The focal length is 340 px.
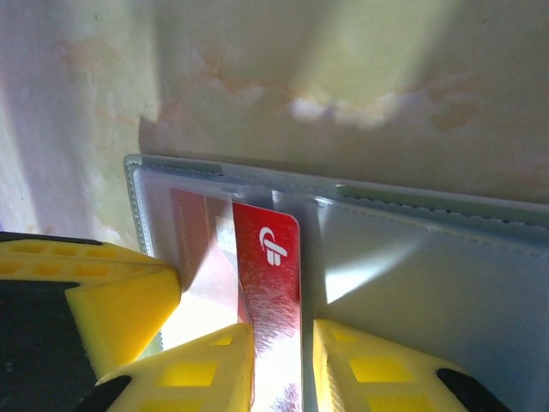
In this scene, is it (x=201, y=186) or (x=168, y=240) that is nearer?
(x=201, y=186)

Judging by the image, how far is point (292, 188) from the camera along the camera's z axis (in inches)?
3.37

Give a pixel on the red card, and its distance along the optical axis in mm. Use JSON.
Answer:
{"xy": [268, 249], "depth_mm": 89}

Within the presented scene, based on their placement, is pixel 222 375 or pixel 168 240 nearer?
pixel 222 375

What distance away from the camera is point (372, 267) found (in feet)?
0.247

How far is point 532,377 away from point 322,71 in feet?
0.238

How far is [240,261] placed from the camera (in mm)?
98

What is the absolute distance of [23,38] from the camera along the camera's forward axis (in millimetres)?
193

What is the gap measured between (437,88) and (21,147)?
31.7 centimetres

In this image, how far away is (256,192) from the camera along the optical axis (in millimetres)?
89

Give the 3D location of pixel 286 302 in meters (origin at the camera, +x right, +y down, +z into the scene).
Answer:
(0.003, 0.026, 0.092)

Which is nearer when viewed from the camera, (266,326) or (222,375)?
(222,375)

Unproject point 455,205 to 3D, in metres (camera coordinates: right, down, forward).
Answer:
(0.034, 0.000, 0.063)

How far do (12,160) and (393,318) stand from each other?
0.357 metres

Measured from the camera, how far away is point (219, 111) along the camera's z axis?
0.101 meters

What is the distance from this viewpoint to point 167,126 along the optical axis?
4.77 inches

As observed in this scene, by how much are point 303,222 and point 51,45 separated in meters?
0.173

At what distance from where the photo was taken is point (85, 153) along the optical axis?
0.595ft
